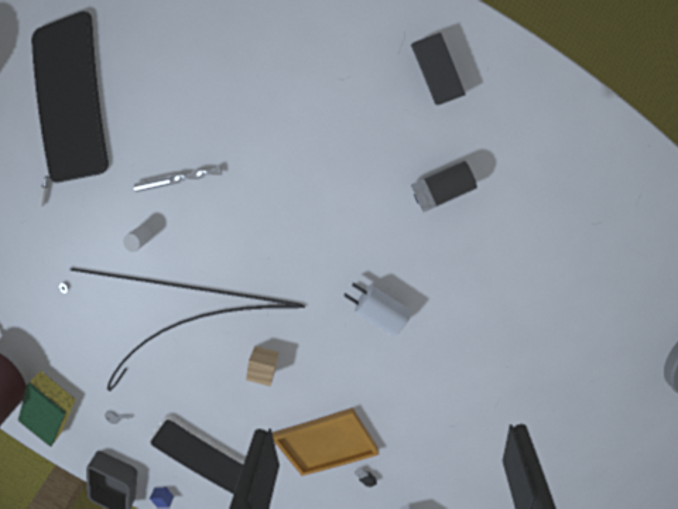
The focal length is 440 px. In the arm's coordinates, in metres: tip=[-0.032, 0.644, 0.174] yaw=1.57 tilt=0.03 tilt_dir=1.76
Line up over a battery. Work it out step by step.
Battery: pixel (444, 185)
Going straight down, the gripper lands at: (377, 230)
Offset right in the image ≈ 0.054 m
Offset up in the image ≈ 0.044 m
Image right, in the arm's axes = (cos(yaw), sin(yaw)) = (cos(1.57), sin(1.57)) = (0.001, 1.000)
Image up, in the arm's axes = (-sin(yaw), cos(yaw)) = (-1.000, 0.001)
Move = offset right × image right + offset up × image up = 0.054 × (0.001, 1.000) + 0.044 × (-1.000, 0.001) = (-0.044, 0.054) m
Target = tip + move = (-0.032, 0.644) + (-0.044, 0.054) = (-0.076, 0.698) m
Length of the move = √((-0.044)² + 0.054²) = 0.070 m
Lined up already (within 0.02 m)? 0.070 ≥ 0.02, so no
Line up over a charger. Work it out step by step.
Charger: pixel (380, 310)
Going straight down, the gripper lands at: (377, 230)
Offset right in the image ≈ 0.000 m
Offset up in the image ≈ -0.065 m
Image right, in the arm's axes = (cos(yaw), sin(yaw)) = (cos(1.57), sin(1.57)) = (0.001, 1.000)
Image up, in the arm's axes = (-sin(yaw), cos(yaw)) = (-1.000, 0.001)
Move = offset right × image right + offset up × image up = 0.000 × (0.001, 1.000) + (-0.065) × (-1.000, 0.001) = (0.065, 0.000) m
Target = tip + move = (-0.032, 0.644) + (0.065, 0.000) = (0.033, 0.644) m
Length of the move = √(0.065² + 0.000²) = 0.065 m
Lined up already (within 0.02 m)? 0.065 ≥ 0.02, so no
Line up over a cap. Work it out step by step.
Cap: pixel (137, 238)
Going straight down, the gripper lands at: (377, 230)
Offset right in the image ≈ -0.217 m
Offset up in the image ≈ 0.011 m
Image right, in the arm's axes = (cos(yaw), sin(yaw)) = (cos(1.57), sin(1.57)) = (0.001, 1.000)
Image up, in the arm's axes = (-sin(yaw), cos(yaw)) = (-1.000, 0.001)
Move = offset right × image right + offset up × image up = -0.217 × (0.001, 1.000) + 0.011 × (-1.000, 0.001) = (-0.011, -0.217) m
Target = tip + move = (-0.032, 0.644) + (-0.011, -0.217) = (-0.043, 0.427) m
Length of the move = √((-0.011)² + (-0.217)²) = 0.217 m
Lined up already (within 0.02 m)? 0.217 ≥ 0.02, so no
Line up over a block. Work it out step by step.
Block: pixel (438, 68)
Going straight down, the gripper lands at: (377, 230)
Offset right in the image ≈ 0.051 m
Offset up in the image ≈ 0.137 m
Image right, in the arm's axes = (cos(yaw), sin(yaw)) = (cos(1.57), sin(1.57)) = (0.001, 1.000)
Image up, in the arm's axes = (-sin(yaw), cos(yaw)) = (-1.000, 0.001)
Move = offset right × image right + offset up × image up = 0.051 × (0.001, 1.000) + 0.137 × (-1.000, 0.001) = (-0.137, 0.051) m
Target = tip + move = (-0.032, 0.644) + (-0.137, 0.051) = (-0.169, 0.695) m
Length of the move = √((-0.137)² + 0.051²) = 0.146 m
Lined up already (within 0.02 m)? 0.146 ≥ 0.02, so no
